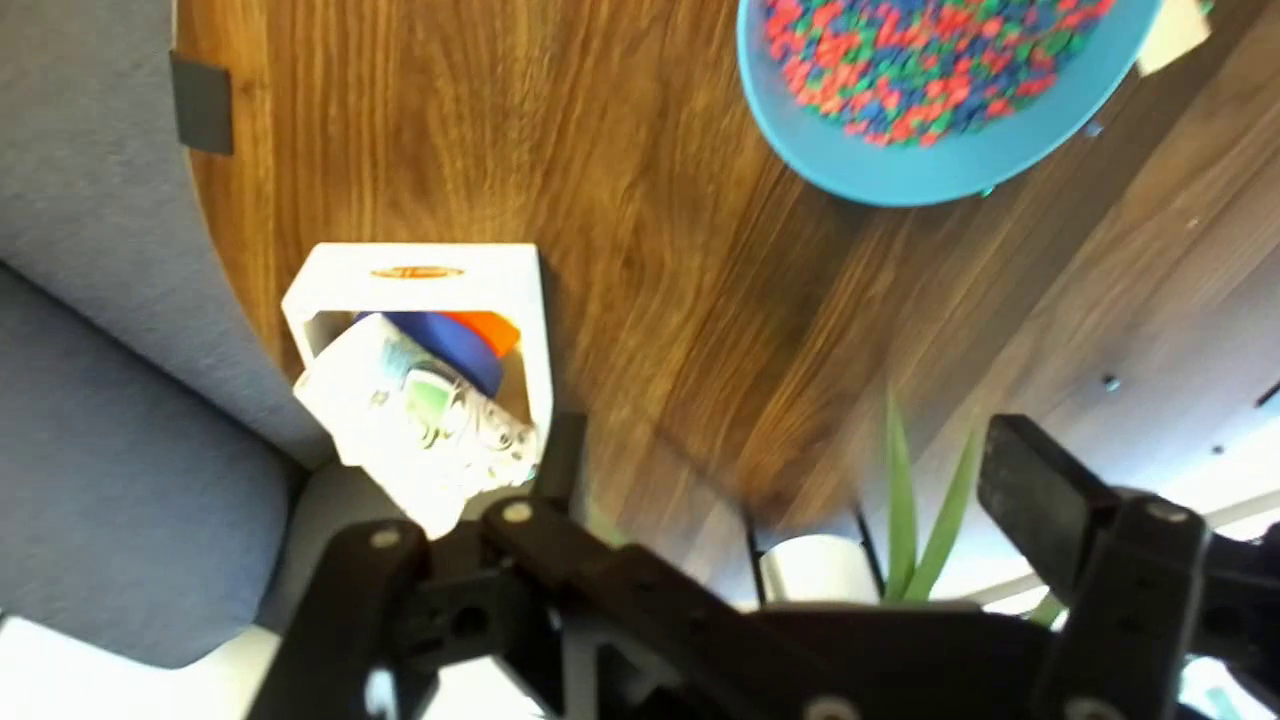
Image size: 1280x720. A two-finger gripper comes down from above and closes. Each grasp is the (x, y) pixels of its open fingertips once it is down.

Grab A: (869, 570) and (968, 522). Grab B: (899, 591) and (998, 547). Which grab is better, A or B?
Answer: A

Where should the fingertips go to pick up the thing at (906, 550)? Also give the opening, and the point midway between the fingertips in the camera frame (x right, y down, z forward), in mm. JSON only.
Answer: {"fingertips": [[869, 547], [966, 544]], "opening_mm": 69, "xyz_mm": [194, 130, 523]}

